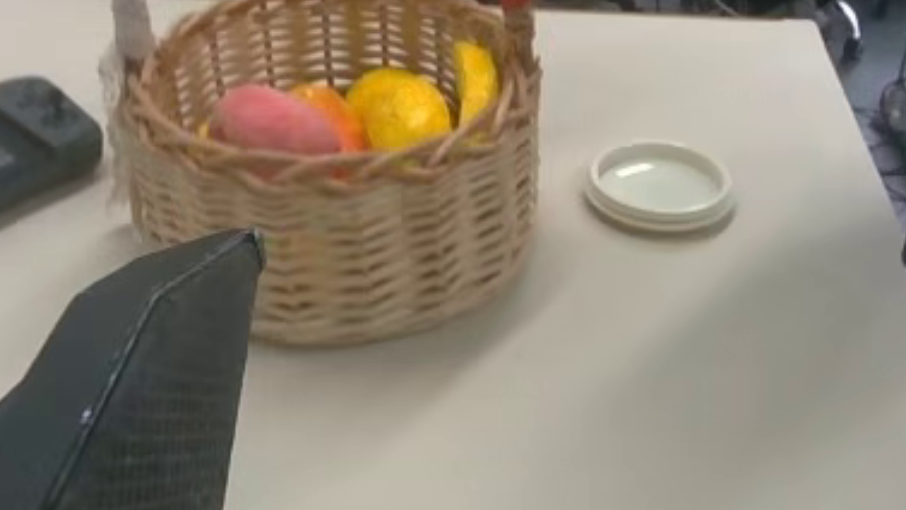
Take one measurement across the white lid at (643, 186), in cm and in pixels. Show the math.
True size: about 8.0 cm
Edge pixels: (587, 186), (731, 186)
Size in the image = 731 - 587 = 144 px
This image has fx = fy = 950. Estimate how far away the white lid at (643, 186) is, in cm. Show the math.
Distance from the camera = focal length * true size / size in the image = 950 * 8.0 / 144 = 52.8 cm
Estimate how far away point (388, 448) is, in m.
0.361
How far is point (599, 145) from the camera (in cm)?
57.2
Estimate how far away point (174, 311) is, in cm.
7.6
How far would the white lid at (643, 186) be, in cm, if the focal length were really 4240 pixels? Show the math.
Distance from the camera = focal length * true size / size in the image = 4240 * 8.0 / 144 = 235.6 cm
